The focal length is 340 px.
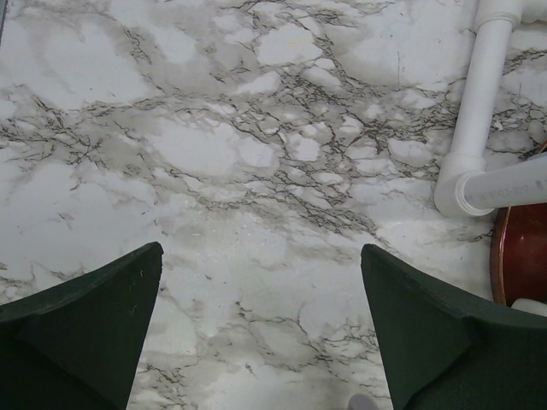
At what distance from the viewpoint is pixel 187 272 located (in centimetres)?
28.9

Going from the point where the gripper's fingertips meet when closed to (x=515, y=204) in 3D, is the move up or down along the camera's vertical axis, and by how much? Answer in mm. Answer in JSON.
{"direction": "up", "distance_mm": 22}

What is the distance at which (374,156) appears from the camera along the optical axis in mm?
295

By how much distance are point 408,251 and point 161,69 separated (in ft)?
0.900

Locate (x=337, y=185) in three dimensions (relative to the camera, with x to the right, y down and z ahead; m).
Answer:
(0.053, -0.020, 0.293)

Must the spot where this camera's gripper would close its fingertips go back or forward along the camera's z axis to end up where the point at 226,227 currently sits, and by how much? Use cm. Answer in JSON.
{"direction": "forward", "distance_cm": 14.3}

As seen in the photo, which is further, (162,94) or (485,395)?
(162,94)

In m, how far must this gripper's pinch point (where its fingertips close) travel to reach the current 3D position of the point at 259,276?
0.144

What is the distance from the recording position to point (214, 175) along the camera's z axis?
0.970 feet

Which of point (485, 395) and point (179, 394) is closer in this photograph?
point (485, 395)

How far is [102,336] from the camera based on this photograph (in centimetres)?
9.8

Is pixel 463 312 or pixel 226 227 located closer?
pixel 463 312

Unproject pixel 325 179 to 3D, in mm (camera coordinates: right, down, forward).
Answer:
(43, -26, 294)

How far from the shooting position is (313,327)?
283mm

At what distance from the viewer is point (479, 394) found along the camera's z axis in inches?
2.62

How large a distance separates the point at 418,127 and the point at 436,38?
0.086m

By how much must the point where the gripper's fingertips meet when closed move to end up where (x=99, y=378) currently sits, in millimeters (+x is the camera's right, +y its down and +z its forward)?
(-45, 31, -53)

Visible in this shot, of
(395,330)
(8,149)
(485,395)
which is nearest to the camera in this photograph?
(485,395)

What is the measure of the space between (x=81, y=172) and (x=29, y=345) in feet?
0.875

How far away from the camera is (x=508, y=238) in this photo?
281 millimetres

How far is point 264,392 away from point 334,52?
30.4 centimetres

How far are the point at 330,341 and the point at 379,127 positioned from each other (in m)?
0.191

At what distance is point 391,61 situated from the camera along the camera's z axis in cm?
30.2

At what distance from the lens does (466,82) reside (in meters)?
0.284

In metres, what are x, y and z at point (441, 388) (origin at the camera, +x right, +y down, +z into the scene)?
(0.039, 0.042, 0.078)

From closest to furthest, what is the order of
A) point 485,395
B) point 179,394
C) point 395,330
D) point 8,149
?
point 485,395
point 395,330
point 179,394
point 8,149

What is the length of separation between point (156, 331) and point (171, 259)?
0.063 metres
